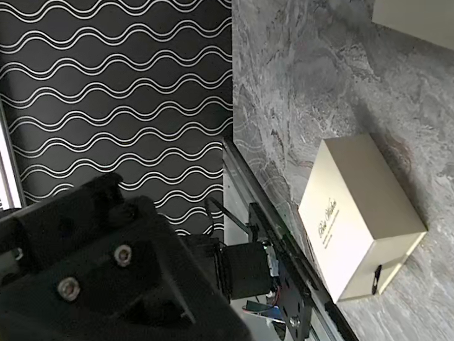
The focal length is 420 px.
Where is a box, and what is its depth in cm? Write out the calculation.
Location: (362, 222)
Edge pixels: (327, 139), (387, 285)
Apparent size = √((387 - 327)² + (285 - 139)²) = 158 px
Real size ≈ 10.1 cm
Distance = focal length · real size / apparent size = 420 · 10.1 / 158 = 26.8 cm
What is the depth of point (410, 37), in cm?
23.9
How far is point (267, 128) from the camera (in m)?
0.526
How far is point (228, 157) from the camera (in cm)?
74.9
